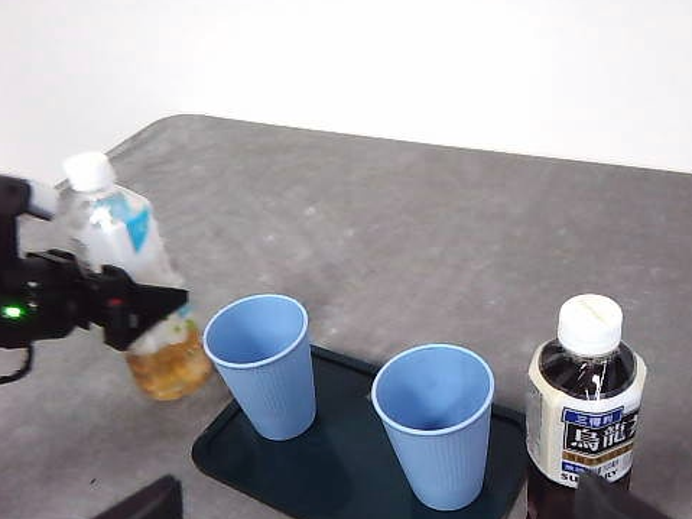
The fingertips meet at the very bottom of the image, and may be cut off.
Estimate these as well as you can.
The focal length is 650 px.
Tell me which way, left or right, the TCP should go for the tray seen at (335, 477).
left
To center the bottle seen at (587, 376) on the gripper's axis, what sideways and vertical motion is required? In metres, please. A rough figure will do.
0.11 right, 0.07 down
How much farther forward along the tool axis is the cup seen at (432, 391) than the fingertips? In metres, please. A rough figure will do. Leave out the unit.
0.34
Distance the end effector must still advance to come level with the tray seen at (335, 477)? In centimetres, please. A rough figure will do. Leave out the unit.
34
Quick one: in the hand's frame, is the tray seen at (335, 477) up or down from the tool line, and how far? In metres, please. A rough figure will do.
0.22 down
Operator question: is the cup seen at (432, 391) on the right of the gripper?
yes
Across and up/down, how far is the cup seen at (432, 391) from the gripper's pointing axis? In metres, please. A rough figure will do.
0.04 right, 0.14 down
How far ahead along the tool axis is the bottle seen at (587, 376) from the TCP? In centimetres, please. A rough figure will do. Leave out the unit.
21
